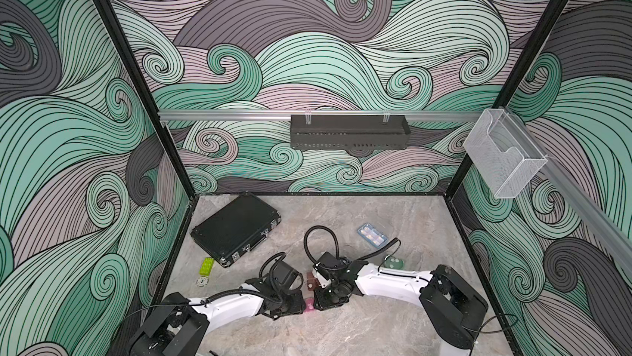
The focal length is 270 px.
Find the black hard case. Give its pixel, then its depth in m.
(228, 234), 1.048 m
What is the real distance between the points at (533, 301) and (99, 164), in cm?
131.2
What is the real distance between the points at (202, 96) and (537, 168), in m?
1.061
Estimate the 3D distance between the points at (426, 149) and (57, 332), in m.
1.280
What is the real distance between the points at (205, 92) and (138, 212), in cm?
46.3
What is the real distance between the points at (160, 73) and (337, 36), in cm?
57.0
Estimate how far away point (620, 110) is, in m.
0.594
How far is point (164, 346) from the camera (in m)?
0.448
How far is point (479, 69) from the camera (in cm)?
87.1
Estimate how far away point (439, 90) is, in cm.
92.2
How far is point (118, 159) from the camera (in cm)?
80.7
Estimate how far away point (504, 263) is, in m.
0.943
